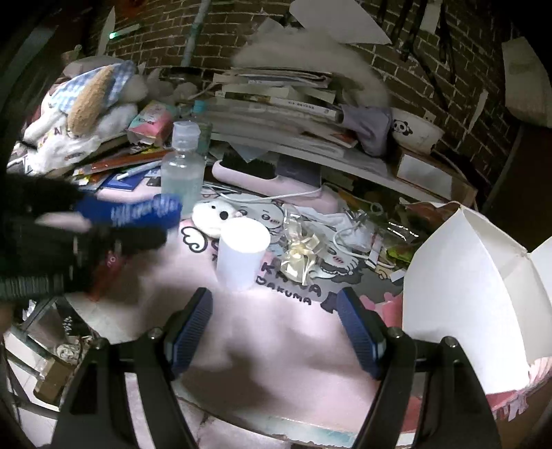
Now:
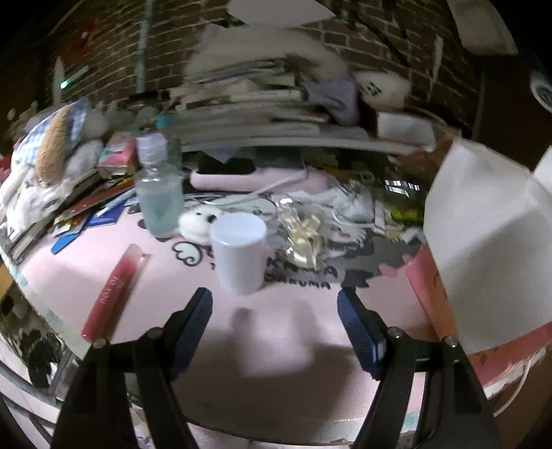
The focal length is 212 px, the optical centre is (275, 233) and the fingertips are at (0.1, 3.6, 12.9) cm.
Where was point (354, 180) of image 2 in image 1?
[363, 210]
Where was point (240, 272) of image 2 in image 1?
[236, 272]
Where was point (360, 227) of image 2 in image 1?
[354, 256]
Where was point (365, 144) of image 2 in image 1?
[382, 180]
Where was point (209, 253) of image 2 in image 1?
[213, 245]
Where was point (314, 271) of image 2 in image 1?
[301, 286]
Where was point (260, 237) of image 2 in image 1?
[263, 249]
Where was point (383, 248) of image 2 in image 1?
[369, 280]
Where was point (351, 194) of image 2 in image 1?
[356, 222]
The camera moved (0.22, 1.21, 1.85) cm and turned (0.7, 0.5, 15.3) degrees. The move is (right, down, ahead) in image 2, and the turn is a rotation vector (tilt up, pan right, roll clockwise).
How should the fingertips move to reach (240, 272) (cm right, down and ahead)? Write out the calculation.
In image 1: (236, 272)
Lens distortion: small
Without the rotation = (236, 272) rotated by (-0.7, -0.5, -15.3) degrees = (246, 284)
Disparity in y = 284 − 272 = 12 px
Pixels from centre = 284 − 233 = 51 px
Depth = (focal length × move down − pixels from centre × move ahead) ÷ disparity = (212 × 1.21 − 51 × 1.85) ÷ 12 = (256.52 − 94.35) ÷ 12 = 162.17 ÷ 12 = 13.5 cm
Right of the camera = (x − centre x) × depth ÷ focal length = (240 − 275) × 13.5 ÷ 212 = -2.2 cm
Down from the camera = (y − centre y) × depth ÷ focal length = (272 − 233) × 13.5 ÷ 212 = 2.5 cm
Offset = (right, down, depth) − fingertips = (-2.2, 2.5, 13.5) − (0.1, 3.6, 12.9) = (-2.3, -1.1, 0.6) cm
Between the fingers? maybe
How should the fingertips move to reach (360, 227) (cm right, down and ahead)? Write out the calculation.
In image 1: (354, 256)
Lens distortion: small
Without the rotation = (354, 256) rotated by (-0.7, -0.5, -15.3) degrees = (356, 237)
Disparity in y = 237 − 227 = 10 px
Pixels from centre = 237 − 233 = 4 px
Depth = (focal length × move down − pixels from centre × move ahead) ÷ disparity = (212 × 1.21 − 4 × 1.85) ÷ 10 = (256.52 − 7.4) ÷ 10 = 249.12 ÷ 10 = 24.9 cm
Right of the camera ≈ 10.6 cm
Down from the camera ≈ -0.8 cm
Offset = (right, down, depth) − fingertips = (10.6, -0.8, 24.9) − (0.1, 3.6, 12.9) = (10.5, -4.4, 12.0) cm
Between the fingers? no
